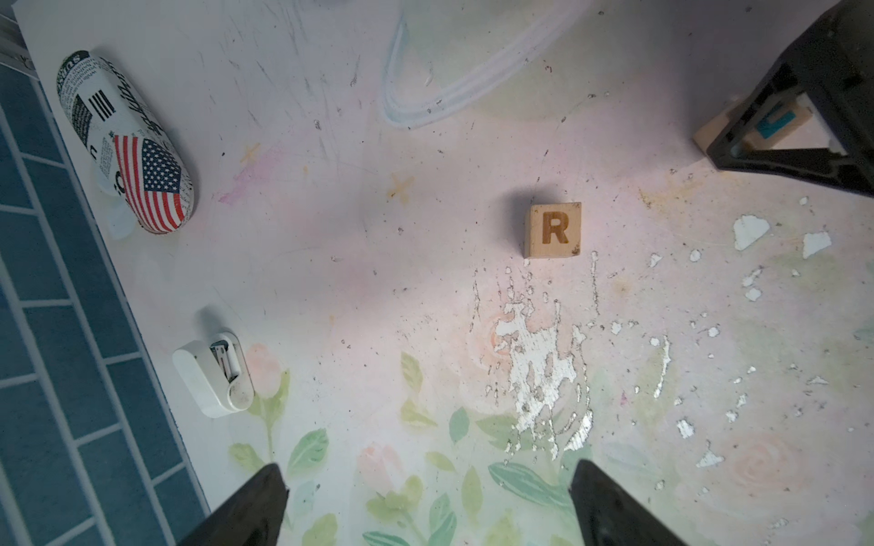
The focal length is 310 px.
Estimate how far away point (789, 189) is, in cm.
18.5
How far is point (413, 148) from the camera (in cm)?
22.9
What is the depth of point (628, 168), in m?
0.201
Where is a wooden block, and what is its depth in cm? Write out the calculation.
Location: (553, 222)
Edge pixels: (525, 230), (580, 230)
Apparent size = 580 − 525 = 55 px
Real size ≈ 3.2 cm
Depth = focal length × real size ÷ apparent size = 310 × 3.2 ÷ 55 = 18.0 cm
